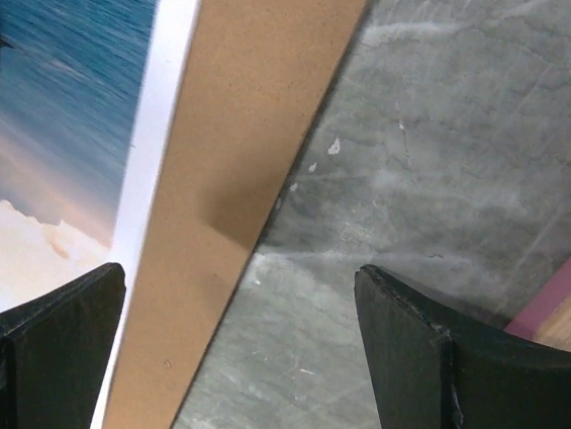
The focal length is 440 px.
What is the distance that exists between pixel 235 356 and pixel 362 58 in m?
0.132

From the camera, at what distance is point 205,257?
18.1cm

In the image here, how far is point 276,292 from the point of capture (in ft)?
0.566

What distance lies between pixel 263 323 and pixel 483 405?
0.120 metres

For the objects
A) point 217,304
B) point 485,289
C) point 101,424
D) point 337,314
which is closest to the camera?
point 485,289

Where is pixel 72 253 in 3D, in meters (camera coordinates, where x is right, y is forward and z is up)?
(-0.111, 0.220, -0.020)

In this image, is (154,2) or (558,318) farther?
(154,2)

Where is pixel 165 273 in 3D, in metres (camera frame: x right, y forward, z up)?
(-0.054, 0.194, -0.027)

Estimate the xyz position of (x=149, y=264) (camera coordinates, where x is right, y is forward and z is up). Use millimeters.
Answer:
(-63, 197, -23)

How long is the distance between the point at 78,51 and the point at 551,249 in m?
0.187

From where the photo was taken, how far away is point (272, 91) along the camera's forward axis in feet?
0.486

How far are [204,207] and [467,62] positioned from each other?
4.11 inches

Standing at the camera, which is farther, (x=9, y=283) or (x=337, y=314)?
(x=9, y=283)

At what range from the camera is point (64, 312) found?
9.9cm

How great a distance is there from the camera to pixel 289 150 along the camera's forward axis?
15.2 centimetres

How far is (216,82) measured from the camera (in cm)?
15.6

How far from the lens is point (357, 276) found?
0.482ft

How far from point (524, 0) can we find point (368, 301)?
0.089m

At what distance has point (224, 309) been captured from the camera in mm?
185

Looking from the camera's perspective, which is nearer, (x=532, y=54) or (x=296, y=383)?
(x=532, y=54)

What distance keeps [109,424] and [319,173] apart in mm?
205

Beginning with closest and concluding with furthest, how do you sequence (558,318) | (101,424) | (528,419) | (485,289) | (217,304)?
(528,419) < (558,318) < (485,289) < (217,304) < (101,424)

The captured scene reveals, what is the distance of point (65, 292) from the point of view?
0.354 feet
